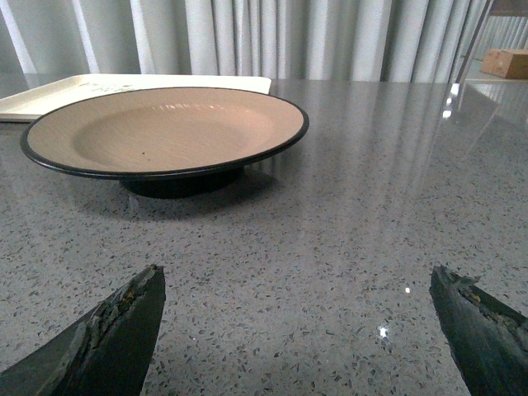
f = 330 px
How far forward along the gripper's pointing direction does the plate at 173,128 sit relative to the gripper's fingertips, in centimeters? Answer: Around 25.2 cm.
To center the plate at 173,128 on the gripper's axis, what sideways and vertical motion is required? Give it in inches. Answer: Left by 4.0 in and down by 1.3 in.
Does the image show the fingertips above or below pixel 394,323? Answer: Above.
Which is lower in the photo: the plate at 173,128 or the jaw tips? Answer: The jaw tips.
